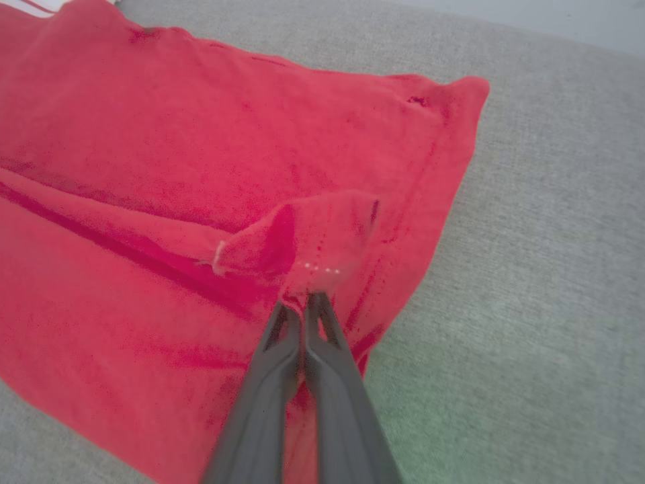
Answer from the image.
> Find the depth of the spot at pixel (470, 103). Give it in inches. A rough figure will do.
7 inches
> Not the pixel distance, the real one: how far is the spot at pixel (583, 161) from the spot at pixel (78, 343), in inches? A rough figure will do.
10 inches
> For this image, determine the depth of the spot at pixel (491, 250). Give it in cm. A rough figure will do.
16 centimetres
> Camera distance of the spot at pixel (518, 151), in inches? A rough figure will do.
7 inches
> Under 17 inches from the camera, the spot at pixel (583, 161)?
yes
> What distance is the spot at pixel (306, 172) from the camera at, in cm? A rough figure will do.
17 centimetres
